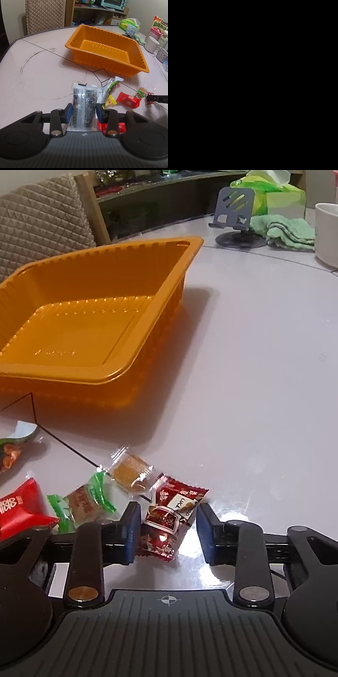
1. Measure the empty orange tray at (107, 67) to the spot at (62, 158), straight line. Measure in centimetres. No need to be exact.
Somewhere around 30 cm.
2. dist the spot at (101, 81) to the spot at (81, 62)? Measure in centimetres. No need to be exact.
About 9 cm.
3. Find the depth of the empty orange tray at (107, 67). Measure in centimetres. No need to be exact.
The empty orange tray at (107, 67) sits about 31 cm away.
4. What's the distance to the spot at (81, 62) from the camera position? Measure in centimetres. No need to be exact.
It's roughly 32 cm from the lens.
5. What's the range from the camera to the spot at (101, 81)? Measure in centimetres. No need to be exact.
29 cm or so.
